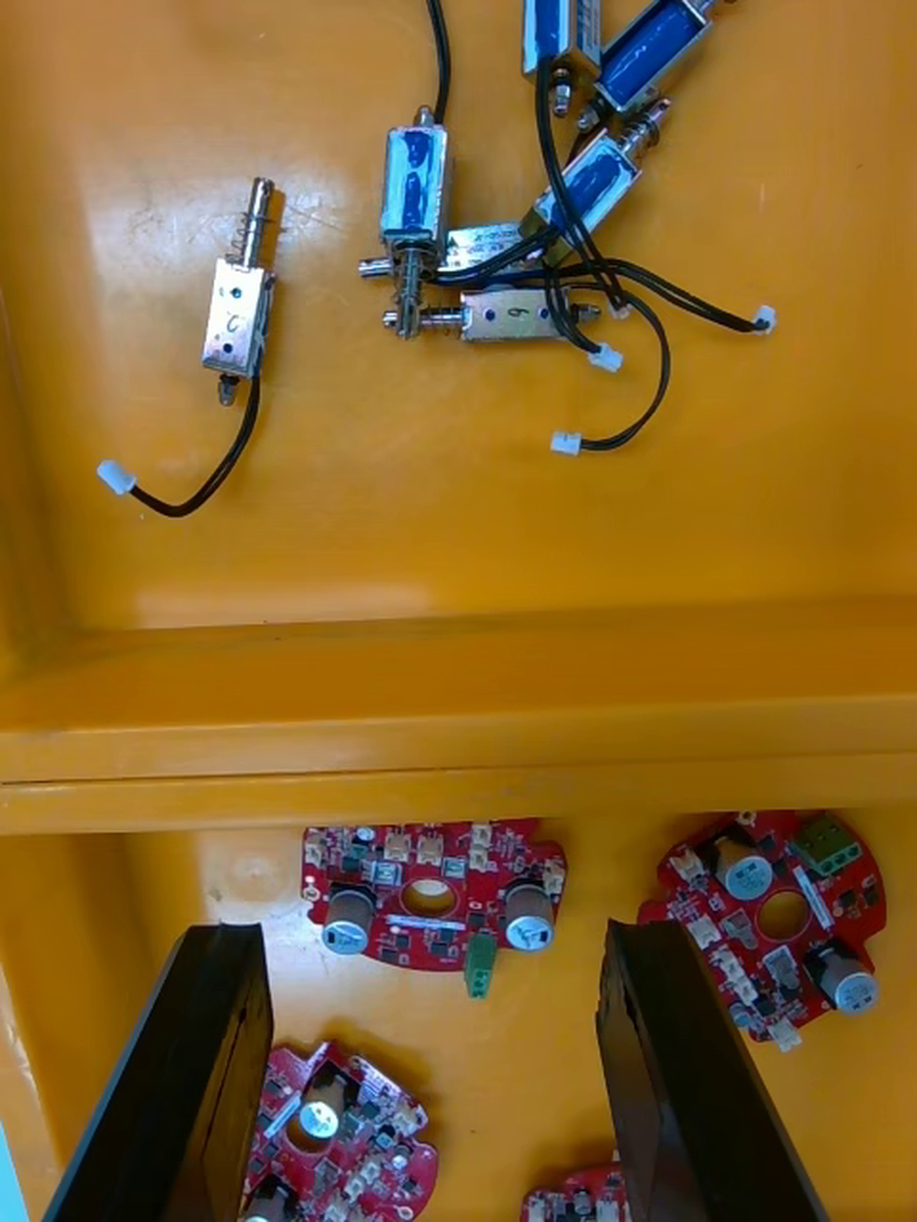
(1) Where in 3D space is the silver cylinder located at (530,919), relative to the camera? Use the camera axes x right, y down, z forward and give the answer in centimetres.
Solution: 2.9, 10.7, 24.4
